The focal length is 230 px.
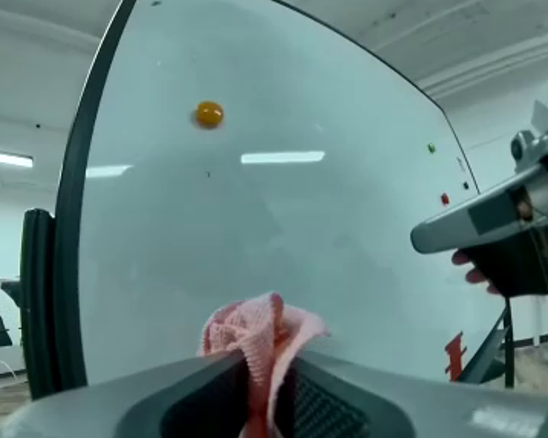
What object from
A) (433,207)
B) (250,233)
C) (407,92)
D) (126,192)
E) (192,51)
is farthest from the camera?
(407,92)

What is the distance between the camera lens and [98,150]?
17.1cm

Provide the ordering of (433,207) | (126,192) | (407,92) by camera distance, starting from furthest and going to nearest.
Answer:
(407,92)
(433,207)
(126,192)

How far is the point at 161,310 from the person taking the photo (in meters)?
0.15

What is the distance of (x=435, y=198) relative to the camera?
47.7 cm

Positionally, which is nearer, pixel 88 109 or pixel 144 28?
pixel 88 109

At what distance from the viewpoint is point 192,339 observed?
6.15 inches

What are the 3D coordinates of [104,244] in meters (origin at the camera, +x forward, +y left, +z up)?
(0.149, 0.129, -0.018)

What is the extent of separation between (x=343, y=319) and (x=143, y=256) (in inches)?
8.14

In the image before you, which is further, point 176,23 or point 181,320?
point 176,23

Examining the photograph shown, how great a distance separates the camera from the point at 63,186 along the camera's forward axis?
144mm

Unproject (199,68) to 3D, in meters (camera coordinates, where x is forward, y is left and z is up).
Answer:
(0.273, 0.096, 0.206)

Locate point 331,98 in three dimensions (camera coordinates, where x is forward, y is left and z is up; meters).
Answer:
(0.403, -0.109, 0.223)

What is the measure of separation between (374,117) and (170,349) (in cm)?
53.9

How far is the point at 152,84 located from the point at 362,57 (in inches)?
26.68

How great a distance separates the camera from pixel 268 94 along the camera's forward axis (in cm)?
31.7

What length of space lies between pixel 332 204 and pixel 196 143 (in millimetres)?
176

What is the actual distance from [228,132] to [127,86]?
12.8 centimetres

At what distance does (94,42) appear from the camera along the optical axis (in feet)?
4.93

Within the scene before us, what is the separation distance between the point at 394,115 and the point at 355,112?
190 mm

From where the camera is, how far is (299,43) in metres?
0.45

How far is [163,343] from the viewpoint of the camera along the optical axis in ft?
0.47

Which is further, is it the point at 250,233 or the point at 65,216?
the point at 250,233
